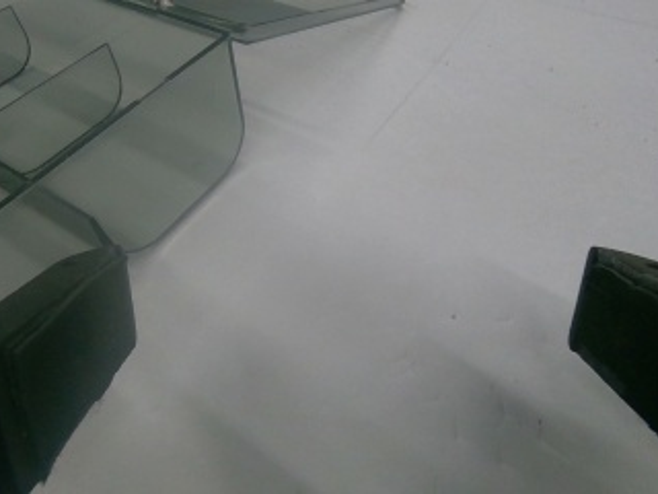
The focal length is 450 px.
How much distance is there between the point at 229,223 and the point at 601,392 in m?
0.110

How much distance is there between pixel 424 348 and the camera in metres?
0.115

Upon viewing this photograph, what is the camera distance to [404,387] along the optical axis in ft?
0.359

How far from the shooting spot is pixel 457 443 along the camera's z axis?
102mm

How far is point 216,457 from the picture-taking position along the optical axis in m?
0.100

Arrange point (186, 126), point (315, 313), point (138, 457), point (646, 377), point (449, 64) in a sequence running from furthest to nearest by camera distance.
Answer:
1. point (449, 64)
2. point (186, 126)
3. point (315, 313)
4. point (138, 457)
5. point (646, 377)

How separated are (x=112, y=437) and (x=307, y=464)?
0.152ft

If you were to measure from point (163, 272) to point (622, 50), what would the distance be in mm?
207

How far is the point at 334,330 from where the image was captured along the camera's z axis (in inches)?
4.66

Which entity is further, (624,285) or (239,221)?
(239,221)

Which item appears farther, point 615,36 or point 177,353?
point 615,36

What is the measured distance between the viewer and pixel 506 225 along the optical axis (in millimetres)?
139

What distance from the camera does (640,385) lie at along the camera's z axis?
2.94 inches

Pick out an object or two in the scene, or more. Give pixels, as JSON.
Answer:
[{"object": "box", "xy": [87, 134]}]

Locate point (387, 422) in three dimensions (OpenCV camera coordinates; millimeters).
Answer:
(14, 41, 105)

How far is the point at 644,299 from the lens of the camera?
72mm

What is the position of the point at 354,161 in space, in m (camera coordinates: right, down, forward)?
(0.009, -0.030, 0.155)

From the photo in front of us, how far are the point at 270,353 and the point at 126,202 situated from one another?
73mm
